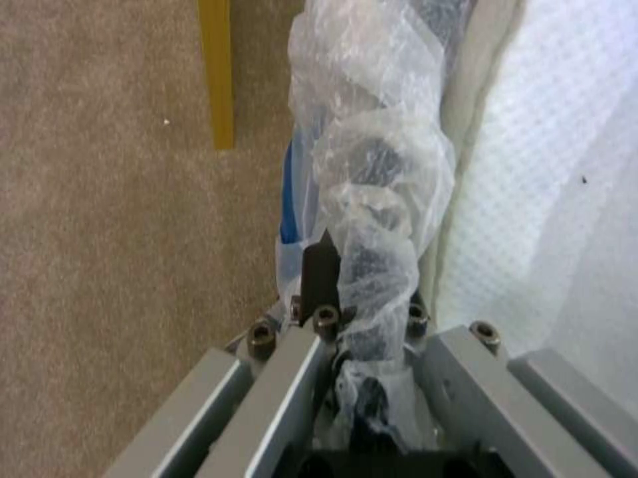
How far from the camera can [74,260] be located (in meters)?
0.361

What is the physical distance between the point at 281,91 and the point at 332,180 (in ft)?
1.265

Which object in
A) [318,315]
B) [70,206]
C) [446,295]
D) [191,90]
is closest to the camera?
[318,315]

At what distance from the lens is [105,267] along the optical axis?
367 mm

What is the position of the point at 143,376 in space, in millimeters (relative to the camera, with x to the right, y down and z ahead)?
(-191, 111, 351)

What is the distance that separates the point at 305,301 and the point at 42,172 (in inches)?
16.49

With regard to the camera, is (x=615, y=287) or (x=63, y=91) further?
(x=63, y=91)

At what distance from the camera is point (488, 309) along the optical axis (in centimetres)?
14.1

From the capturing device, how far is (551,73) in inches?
4.40

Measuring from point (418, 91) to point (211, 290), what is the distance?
1.092 ft

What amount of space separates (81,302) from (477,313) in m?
0.394

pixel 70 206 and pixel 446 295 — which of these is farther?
pixel 70 206

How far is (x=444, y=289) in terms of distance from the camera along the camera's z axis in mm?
136

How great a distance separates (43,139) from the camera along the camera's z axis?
0.382 meters

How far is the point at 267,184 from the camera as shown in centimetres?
43.1

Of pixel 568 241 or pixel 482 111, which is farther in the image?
pixel 568 241

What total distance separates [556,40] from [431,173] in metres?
0.056

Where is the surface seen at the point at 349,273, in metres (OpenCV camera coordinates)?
(0.010, 0.008, 0.106)

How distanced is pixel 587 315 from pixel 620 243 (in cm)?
2.7

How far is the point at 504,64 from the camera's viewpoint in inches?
4.27

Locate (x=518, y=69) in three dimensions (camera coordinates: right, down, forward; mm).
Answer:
(68, -44, 109)

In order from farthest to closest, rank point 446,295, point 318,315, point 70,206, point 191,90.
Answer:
point 191,90 → point 70,206 → point 446,295 → point 318,315

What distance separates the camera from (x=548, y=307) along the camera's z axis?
0.482 ft
